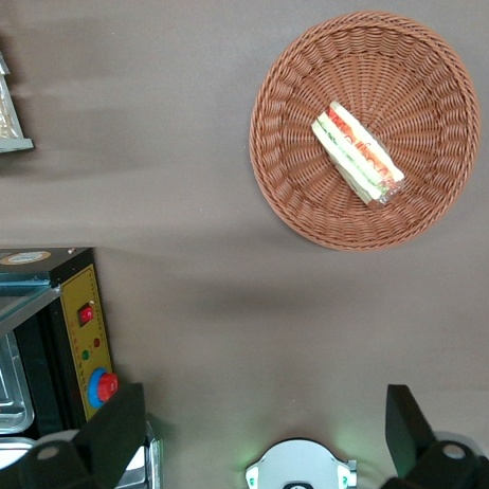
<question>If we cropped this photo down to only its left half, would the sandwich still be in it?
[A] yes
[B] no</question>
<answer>[B]</answer>
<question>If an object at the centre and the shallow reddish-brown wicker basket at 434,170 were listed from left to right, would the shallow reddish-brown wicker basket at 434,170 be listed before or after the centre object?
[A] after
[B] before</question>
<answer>[A]</answer>
